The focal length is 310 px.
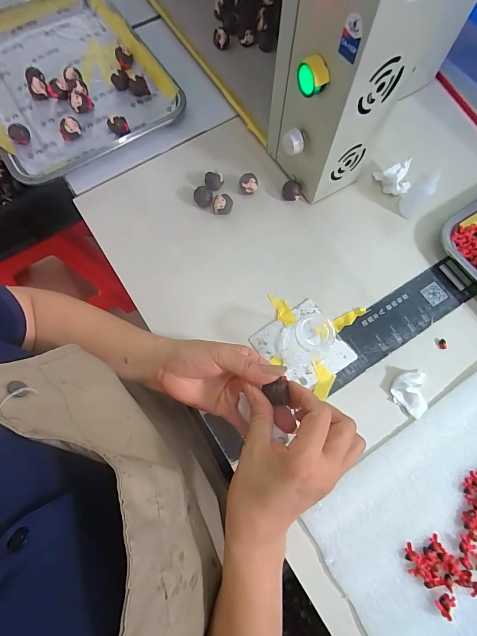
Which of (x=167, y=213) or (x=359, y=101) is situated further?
(x=167, y=213)

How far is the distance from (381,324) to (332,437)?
0.647 ft

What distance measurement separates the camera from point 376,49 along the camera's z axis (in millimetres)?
268

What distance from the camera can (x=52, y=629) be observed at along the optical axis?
0.15 metres

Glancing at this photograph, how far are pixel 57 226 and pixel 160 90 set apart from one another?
0.35 metres

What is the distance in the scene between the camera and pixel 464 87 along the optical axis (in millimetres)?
516

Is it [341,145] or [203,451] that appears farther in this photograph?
[203,451]

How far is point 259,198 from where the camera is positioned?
1.434 ft

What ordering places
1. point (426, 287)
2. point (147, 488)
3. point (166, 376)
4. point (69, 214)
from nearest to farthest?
point (147, 488) < point (166, 376) < point (426, 287) < point (69, 214)

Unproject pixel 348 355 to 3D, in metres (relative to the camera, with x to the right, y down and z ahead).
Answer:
(0.128, 0.045, 0.365)

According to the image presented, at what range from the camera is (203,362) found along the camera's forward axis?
0.28 metres

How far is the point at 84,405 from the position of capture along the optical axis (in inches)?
9.66

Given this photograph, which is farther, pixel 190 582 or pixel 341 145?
pixel 341 145

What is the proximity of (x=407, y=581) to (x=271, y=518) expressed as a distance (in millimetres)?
186

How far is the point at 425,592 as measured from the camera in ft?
0.94

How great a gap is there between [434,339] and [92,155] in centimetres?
51.2

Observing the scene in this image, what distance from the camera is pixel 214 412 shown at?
12.04 inches

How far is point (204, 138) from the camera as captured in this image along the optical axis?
0.47 meters

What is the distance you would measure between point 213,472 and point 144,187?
0.40 meters

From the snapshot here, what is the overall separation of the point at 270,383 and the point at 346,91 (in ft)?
0.90

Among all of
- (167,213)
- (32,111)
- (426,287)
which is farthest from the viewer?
(32,111)

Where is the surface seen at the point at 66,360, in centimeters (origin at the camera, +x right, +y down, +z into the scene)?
(-14.5, 3.7, 26.6)

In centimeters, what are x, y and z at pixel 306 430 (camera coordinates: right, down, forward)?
(5.0, 8.2, 22.4)
